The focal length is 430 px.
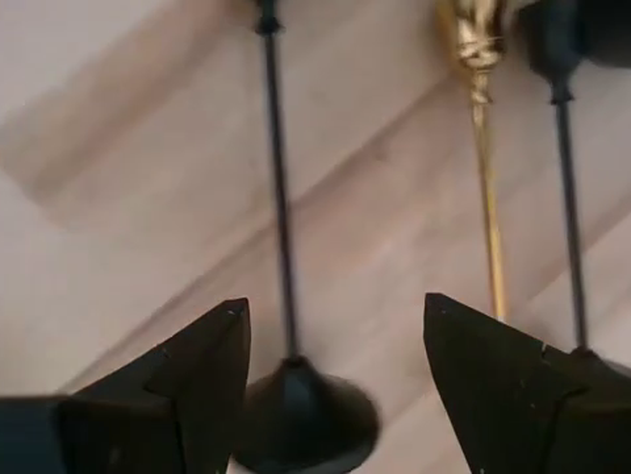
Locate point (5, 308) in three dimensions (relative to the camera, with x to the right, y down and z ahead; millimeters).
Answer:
(-124, 29, 165)

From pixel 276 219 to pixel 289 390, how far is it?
74 mm

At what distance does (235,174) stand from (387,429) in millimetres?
174

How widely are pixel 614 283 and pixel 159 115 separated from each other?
299mm

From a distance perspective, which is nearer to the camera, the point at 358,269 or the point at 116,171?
the point at 116,171

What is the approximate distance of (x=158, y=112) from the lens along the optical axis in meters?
0.167

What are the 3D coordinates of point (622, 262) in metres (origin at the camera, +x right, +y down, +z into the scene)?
(0.203, 0.017, 0.286)

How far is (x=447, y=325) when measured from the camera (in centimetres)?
9.1

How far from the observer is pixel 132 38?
6.20 inches

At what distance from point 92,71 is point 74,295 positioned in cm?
8.9

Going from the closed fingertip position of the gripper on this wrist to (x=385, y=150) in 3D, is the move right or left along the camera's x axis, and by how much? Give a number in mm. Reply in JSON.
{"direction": "right", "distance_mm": 27}

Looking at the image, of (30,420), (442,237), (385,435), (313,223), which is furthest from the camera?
(385,435)

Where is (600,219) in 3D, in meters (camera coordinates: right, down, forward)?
(0.176, -0.011, 0.268)

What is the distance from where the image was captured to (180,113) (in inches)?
6.69

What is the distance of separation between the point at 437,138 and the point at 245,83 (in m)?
0.098

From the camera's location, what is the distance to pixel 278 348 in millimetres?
212

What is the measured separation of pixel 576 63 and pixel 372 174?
107mm

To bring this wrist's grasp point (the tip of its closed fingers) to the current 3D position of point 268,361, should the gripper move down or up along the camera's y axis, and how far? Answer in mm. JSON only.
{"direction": "down", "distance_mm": 42}

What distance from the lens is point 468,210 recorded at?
0.756 feet

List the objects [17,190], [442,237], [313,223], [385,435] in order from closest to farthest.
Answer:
1. [17,190]
2. [313,223]
3. [442,237]
4. [385,435]

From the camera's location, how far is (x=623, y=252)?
0.283m

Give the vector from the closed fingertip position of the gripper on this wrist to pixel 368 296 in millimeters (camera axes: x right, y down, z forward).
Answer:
(21, 11, 113)

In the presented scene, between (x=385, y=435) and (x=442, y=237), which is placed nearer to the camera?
(x=442, y=237)

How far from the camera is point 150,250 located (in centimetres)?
17.9

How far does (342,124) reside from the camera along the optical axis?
0.195 metres

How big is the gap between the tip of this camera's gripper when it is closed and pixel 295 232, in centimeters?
9.4

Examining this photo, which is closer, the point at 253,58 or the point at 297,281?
the point at 253,58
